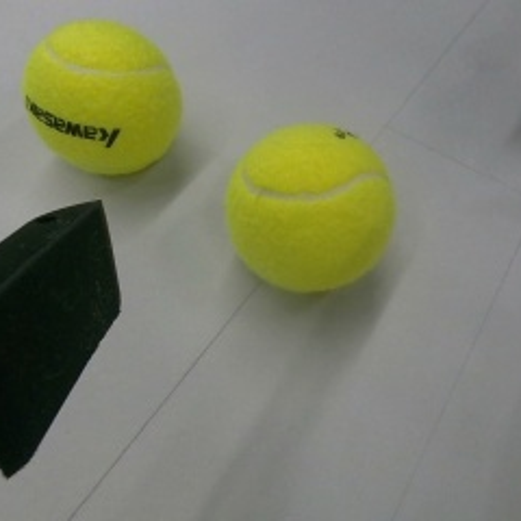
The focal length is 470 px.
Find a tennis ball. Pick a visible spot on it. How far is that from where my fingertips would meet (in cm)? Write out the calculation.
Where the fingertips would meet: at (330, 240), depth ≈ 10.8 cm
Tennis ball: at (100, 87), depth ≈ 18.6 cm
Ahead = object depth - fingertip depth = 18.6 - 10.8 = 7.8 cm
Right of the fingertips ≈ -8.8 cm
Down from the fingertips ≈ -6.4 cm
Total distance = √(ahead² + right² + down²) = √(7.8² + (-8.8)² + (-6.4)²) = 13.4 cm
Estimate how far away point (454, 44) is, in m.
0.320
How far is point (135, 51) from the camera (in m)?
0.196
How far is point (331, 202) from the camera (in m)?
0.160
